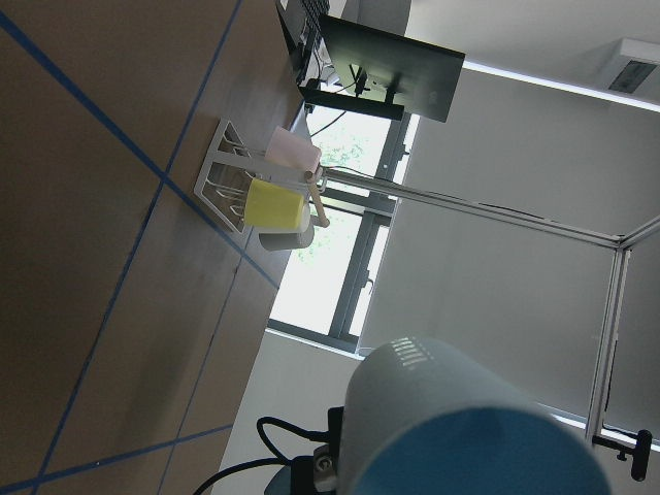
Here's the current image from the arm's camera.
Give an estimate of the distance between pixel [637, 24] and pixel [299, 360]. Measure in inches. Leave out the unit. 87.9
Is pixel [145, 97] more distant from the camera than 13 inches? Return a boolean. True
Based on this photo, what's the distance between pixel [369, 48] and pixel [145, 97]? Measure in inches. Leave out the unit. 25.0
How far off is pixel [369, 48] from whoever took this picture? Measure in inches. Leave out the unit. 41.7
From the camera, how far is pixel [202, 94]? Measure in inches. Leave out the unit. 27.2
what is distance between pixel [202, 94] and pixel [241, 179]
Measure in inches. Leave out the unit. 9.5
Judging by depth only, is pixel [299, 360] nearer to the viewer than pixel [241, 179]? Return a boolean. False
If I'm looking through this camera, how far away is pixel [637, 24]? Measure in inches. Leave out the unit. 85.2
